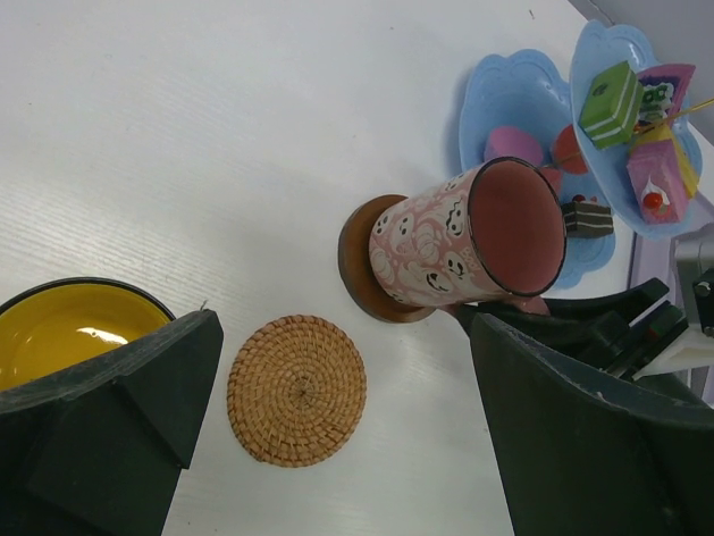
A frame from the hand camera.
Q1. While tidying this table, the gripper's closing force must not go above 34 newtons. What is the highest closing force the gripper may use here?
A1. The gripper may use at most 34 newtons of closing force.

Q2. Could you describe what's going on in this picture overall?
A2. A pale tabletop is seen from above, with dark gripper fingers at the lower edge. A pink-and-white mug with little faces sits on a brown round base near a flat woven disc, and part of a yellow round container shows at the left. At the upper right is a light-blue tiered stand holding colourful toy-like treats, with another black gripper close to the mug.

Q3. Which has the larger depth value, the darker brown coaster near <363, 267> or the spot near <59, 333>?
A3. darker brown coaster

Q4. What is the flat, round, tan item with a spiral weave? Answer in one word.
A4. Coaster

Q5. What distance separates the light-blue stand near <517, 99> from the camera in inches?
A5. 18.8

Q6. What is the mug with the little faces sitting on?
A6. The mug is sitting on a round, smooth brown base.

